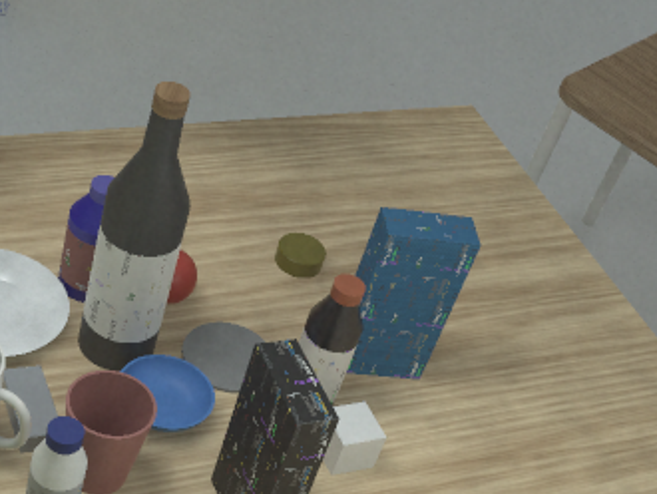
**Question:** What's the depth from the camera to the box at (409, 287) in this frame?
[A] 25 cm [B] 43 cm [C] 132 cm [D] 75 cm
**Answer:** C

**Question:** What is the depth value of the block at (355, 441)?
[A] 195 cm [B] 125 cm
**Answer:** B

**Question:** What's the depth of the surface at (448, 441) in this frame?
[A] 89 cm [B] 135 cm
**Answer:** B

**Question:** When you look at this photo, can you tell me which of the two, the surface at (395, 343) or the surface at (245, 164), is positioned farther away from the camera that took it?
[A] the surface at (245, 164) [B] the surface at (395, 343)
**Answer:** A

